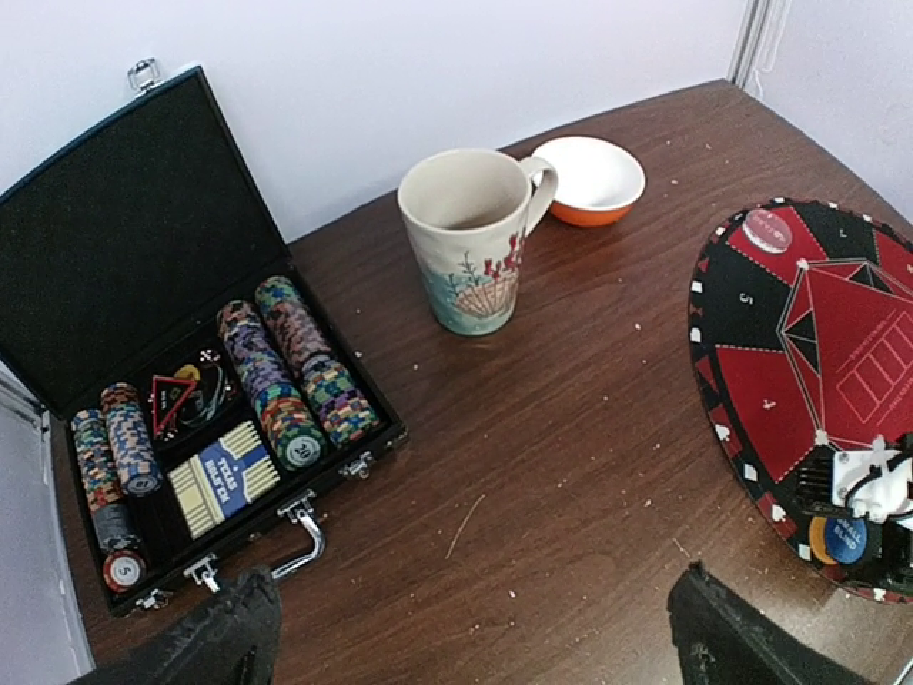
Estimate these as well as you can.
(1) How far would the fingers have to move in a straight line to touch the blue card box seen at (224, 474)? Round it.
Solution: 0.32 m
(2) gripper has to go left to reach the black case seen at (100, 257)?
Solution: yep
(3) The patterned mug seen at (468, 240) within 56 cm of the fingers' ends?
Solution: yep
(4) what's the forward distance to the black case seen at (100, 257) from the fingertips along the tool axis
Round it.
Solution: 0.26 m
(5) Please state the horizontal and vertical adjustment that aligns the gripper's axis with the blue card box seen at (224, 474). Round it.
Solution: 0.20 m left and 0.14 m down
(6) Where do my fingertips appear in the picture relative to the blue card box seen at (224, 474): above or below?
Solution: below
